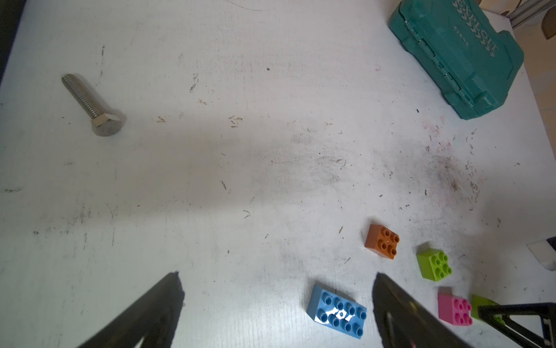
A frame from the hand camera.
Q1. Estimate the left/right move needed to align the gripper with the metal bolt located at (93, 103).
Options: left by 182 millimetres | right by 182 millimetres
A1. left by 182 millimetres

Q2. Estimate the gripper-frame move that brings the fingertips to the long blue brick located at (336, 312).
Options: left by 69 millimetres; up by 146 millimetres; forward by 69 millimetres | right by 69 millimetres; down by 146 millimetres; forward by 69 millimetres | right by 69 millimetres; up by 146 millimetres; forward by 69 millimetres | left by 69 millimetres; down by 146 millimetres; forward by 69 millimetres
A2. right by 69 millimetres; down by 146 millimetres; forward by 69 millimetres

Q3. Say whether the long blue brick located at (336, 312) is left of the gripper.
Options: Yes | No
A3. No

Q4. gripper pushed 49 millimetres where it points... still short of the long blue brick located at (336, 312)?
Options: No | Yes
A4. Yes

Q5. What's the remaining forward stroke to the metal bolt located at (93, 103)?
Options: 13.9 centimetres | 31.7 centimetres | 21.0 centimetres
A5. 13.9 centimetres

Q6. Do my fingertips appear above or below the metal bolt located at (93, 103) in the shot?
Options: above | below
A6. below

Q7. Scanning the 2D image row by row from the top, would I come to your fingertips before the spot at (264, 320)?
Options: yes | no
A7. yes

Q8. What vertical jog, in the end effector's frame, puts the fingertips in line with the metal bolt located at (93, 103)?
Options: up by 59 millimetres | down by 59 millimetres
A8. up by 59 millimetres

